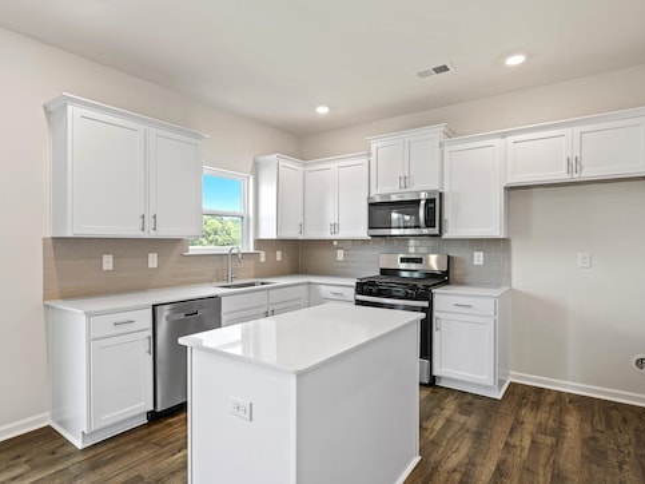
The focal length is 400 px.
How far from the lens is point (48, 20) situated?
2472 mm

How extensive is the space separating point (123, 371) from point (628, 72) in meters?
4.54

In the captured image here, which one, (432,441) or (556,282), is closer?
(432,441)

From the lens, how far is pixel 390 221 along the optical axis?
167 inches

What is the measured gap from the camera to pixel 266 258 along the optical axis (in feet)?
15.8

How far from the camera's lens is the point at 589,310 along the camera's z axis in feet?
11.8

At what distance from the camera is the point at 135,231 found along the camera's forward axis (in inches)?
119

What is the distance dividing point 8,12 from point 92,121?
0.75 meters

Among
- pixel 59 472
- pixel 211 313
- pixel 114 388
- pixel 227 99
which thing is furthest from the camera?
pixel 227 99

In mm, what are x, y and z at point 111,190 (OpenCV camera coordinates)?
(-1562, -379, 2874)

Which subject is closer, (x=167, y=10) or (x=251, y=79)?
(x=167, y=10)

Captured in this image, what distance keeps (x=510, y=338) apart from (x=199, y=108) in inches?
148

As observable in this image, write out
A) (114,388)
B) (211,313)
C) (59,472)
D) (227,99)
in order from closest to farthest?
(59,472)
(114,388)
(211,313)
(227,99)

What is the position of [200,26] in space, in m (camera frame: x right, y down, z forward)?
(-0.80, -1.42, 2.60)

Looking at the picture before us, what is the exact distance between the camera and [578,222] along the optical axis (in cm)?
363

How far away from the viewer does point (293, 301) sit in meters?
4.25

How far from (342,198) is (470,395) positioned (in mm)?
2368

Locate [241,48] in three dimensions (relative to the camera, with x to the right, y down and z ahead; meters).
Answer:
(-0.60, -1.42, 2.92)

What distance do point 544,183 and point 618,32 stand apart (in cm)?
116

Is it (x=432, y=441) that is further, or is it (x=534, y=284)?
(x=534, y=284)

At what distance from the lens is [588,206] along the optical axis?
359 centimetres

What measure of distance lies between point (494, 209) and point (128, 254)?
323 cm

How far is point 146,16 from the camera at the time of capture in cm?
247
